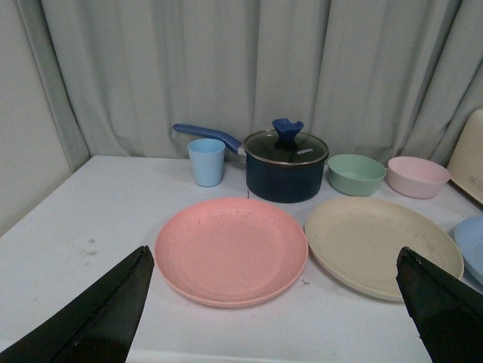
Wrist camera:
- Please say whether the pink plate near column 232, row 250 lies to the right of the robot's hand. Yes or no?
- no
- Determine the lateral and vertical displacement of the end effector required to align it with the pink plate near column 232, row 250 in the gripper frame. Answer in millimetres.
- The alignment correction needed for the pink plate near column 232, row 250 in the gripper frame is 23 millimetres left and 253 millimetres down.
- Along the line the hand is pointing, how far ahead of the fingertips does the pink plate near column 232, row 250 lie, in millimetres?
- The fingertips would draw even with the pink plate near column 232, row 250 after a forward move of 280 millimetres.
